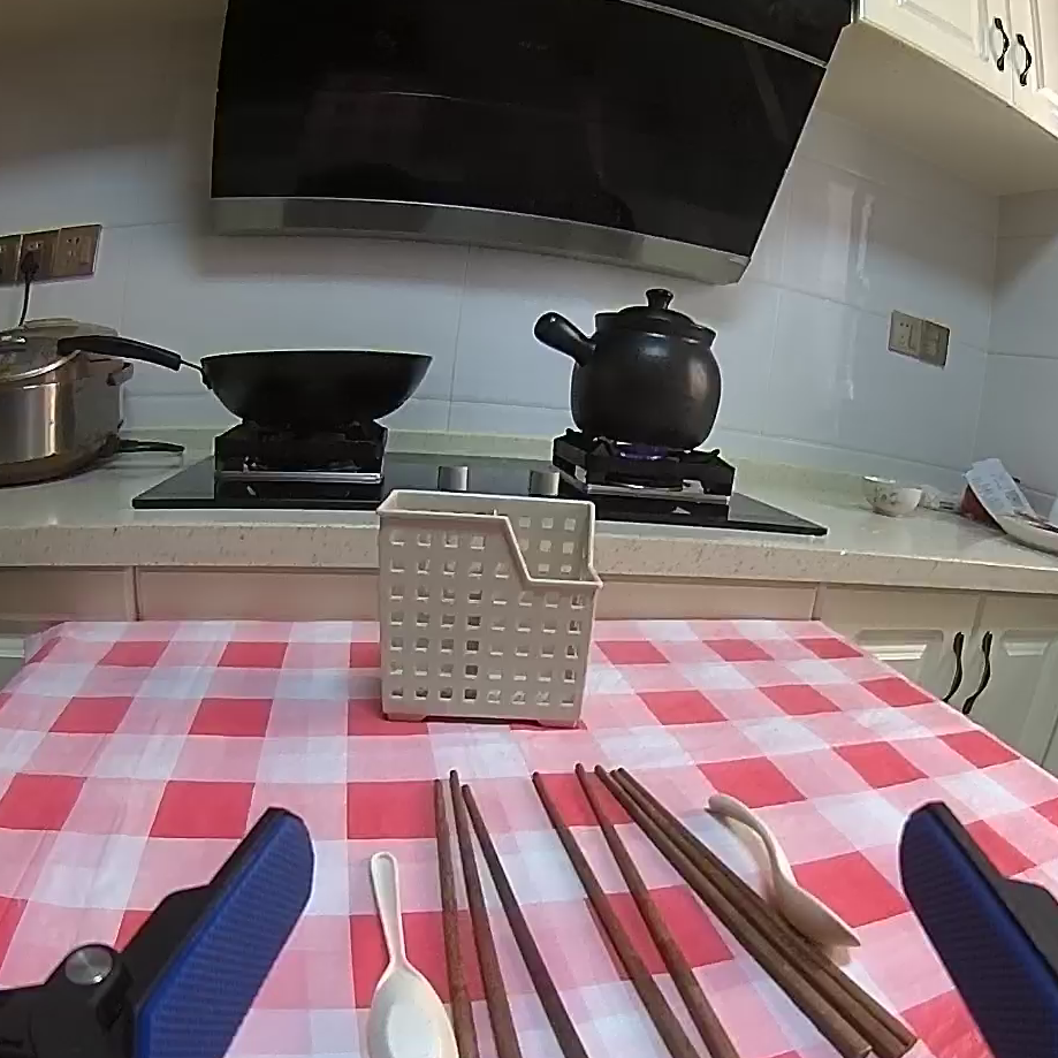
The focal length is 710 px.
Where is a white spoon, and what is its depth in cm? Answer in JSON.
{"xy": [409, 1024], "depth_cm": 22.1}
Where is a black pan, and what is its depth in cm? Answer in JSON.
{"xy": [280, 389], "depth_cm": 73.5}
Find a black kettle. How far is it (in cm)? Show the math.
Pixel: (645, 379)
Opposite edges: (571, 392), (713, 360)
Size in pixels = √((713 − 571)² + (392 − 360)²) = 146 px
Real size ≈ 19.8 cm
Distance = focal length × real size ÷ size in pixels = 710 × 19.8 ÷ 146 = 96.3 cm
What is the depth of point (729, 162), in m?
0.969
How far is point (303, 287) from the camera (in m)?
1.020
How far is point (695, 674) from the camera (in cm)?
62.4
